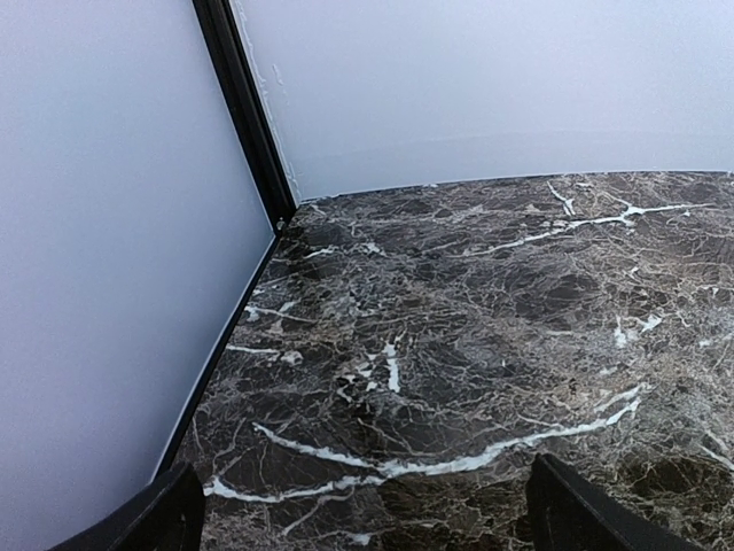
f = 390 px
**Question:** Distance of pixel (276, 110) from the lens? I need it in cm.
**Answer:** approximately 43.5 centimetres

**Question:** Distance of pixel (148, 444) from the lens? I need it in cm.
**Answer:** approximately 25.5 centimetres

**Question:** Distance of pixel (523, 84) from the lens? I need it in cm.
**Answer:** approximately 36.3 centimetres

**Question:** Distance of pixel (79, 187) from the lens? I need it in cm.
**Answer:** approximately 21.8 centimetres

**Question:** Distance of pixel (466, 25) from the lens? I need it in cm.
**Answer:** approximately 33.8 centimetres

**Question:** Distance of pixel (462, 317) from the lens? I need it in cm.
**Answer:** approximately 26.0 centimetres

